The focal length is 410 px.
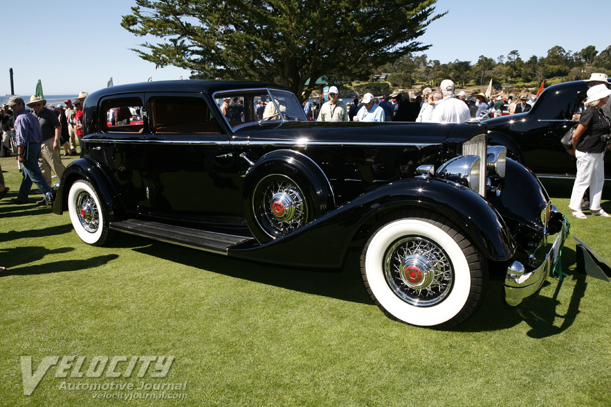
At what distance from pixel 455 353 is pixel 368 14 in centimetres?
2017

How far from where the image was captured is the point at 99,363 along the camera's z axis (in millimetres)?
2576

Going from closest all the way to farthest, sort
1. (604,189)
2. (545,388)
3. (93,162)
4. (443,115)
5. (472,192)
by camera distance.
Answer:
(545,388) < (472,192) < (93,162) < (443,115) < (604,189)

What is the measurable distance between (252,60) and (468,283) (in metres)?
22.0

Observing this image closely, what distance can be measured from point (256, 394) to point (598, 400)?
1782 millimetres

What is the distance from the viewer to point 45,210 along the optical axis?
686 centimetres

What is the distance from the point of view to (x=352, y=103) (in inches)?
657

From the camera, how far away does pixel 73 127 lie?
15.0 metres

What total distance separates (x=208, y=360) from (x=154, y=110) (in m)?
2.86

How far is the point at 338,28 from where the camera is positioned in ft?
65.4

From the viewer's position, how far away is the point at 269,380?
2361 mm

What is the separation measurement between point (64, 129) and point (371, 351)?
13.5 metres

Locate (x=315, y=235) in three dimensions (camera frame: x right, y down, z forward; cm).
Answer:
(7, 24, 309)

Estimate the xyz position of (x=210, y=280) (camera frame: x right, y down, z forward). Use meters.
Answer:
(-0.89, 0.72, 3.84)

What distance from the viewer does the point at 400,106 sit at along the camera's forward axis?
34.7 ft

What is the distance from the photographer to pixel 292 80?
2328 centimetres

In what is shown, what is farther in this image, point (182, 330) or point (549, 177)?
point (549, 177)

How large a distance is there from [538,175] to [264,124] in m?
4.99

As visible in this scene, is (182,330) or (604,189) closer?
(182,330)

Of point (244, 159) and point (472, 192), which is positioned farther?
point (244, 159)

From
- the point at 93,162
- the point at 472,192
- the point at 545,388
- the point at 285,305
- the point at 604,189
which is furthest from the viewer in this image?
the point at 604,189

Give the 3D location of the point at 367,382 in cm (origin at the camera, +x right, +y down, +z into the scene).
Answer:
(35, 102, 232)

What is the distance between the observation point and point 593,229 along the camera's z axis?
16.1 feet
